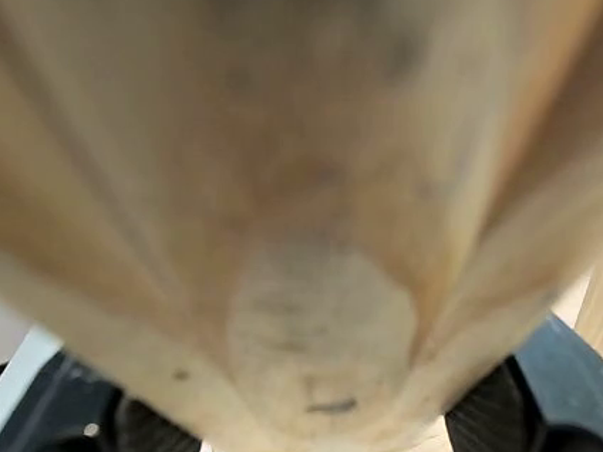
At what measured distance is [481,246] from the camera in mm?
48

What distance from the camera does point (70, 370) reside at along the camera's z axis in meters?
0.06

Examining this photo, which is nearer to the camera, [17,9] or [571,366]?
[17,9]

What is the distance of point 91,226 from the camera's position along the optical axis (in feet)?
0.15

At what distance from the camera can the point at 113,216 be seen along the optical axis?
0.144ft

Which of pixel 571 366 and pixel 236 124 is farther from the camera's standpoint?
pixel 571 366

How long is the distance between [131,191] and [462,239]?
3.5cm

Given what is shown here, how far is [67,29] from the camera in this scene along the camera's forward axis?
0.03 m

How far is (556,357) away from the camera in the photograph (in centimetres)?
5.9

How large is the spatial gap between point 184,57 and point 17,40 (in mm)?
13

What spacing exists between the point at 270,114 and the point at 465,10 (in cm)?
1.7

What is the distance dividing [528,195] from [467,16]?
2.1cm

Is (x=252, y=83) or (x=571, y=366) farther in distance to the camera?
(x=571, y=366)

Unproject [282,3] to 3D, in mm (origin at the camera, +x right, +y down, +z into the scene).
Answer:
(-1, -17, 32)

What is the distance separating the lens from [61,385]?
62 millimetres

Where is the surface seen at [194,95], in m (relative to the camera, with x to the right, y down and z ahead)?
(-0.009, -0.011, 0.036)

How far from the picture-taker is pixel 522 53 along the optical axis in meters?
0.04

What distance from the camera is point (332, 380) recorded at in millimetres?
61

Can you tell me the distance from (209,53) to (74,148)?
0.02 m

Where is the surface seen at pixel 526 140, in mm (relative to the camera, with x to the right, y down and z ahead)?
(22, -8, 41)
